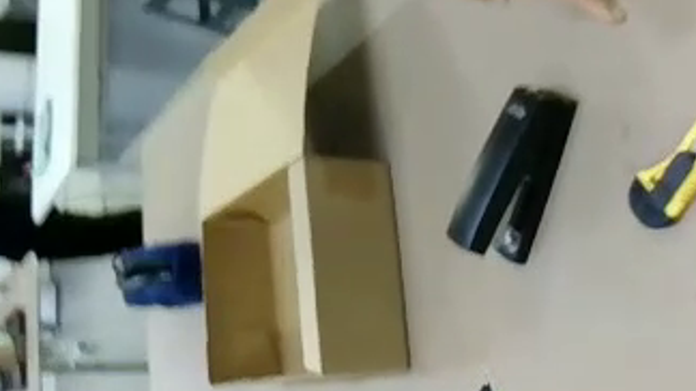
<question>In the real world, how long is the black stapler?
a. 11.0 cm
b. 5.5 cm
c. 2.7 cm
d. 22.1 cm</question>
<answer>a</answer>
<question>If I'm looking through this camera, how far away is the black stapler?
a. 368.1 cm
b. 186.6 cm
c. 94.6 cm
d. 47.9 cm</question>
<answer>d</answer>
